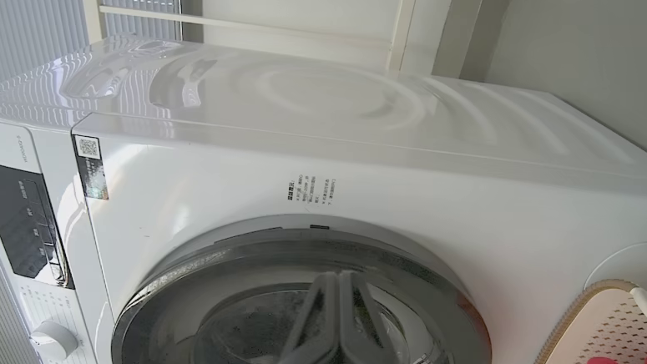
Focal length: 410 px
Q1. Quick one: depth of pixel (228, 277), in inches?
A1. 16.3 in

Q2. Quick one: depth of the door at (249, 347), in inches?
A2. 20.0 in

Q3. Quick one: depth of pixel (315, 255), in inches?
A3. 15.9 in

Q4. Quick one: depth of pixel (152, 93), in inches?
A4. 21.6 in

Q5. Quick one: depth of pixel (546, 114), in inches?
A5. 26.5 in

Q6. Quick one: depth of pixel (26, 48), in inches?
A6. 46.7 in

